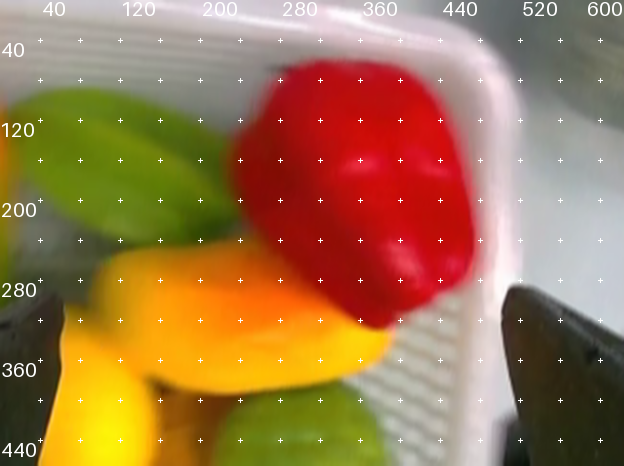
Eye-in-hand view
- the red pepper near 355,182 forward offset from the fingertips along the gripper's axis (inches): 2.9
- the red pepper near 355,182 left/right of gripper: right
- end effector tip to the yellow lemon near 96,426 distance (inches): 6.2
